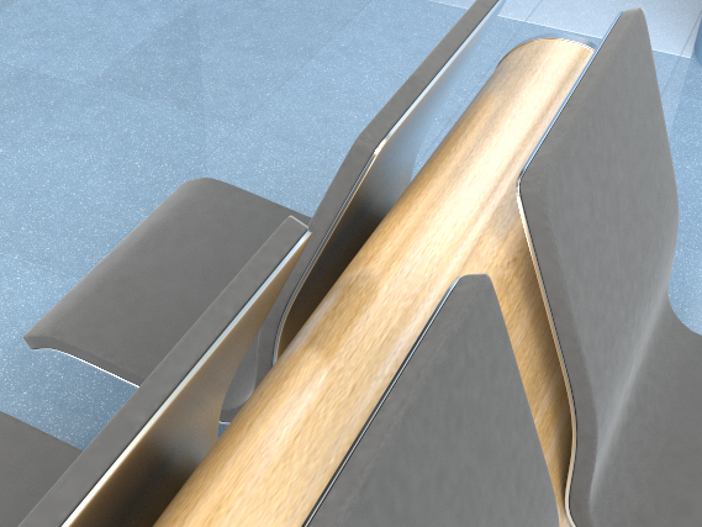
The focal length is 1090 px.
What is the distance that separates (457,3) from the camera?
3.63 metres

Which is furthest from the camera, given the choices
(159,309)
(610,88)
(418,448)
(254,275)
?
(159,309)

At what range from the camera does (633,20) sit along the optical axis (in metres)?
1.47

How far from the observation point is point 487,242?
4.14 ft

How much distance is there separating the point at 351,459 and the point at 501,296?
1.45 feet

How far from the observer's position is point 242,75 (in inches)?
125

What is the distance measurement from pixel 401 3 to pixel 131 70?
950 mm

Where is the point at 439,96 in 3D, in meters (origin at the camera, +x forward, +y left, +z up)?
(1.54, -0.12, 0.23)

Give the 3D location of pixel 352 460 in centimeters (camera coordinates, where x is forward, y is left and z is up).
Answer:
(84, 0, -15)

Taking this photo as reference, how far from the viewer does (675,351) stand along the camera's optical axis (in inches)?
67.2

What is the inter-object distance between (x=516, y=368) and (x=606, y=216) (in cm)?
34

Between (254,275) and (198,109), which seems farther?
(198,109)

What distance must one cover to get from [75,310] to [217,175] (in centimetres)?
111

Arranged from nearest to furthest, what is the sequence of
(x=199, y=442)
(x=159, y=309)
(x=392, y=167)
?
(x=199, y=442)
(x=392, y=167)
(x=159, y=309)

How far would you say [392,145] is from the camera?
132 cm

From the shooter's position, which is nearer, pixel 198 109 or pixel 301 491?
pixel 301 491

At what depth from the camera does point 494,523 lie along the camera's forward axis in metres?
1.01

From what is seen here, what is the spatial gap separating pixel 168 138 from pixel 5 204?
48 centimetres

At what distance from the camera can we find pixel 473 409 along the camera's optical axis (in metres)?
0.98

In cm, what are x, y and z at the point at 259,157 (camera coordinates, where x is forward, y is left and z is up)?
(284, 24, 27)

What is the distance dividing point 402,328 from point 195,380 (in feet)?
0.85

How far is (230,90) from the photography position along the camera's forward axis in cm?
311

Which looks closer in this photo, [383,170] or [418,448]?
[418,448]
